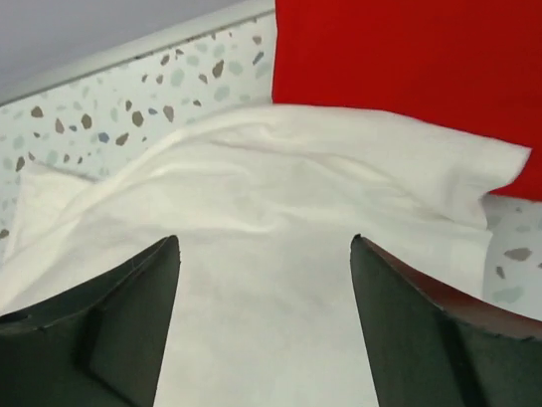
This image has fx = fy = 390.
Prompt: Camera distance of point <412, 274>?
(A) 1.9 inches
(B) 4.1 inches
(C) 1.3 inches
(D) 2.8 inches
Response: B

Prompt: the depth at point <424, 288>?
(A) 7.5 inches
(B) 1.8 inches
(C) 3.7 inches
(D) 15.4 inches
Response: C

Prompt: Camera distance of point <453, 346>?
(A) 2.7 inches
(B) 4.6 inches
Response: A

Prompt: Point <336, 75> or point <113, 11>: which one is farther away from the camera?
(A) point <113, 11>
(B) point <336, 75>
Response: A

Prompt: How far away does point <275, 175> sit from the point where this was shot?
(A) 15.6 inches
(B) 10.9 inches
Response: A

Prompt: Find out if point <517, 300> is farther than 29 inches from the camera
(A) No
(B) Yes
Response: A

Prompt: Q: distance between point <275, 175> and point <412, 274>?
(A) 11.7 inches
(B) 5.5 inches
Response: A

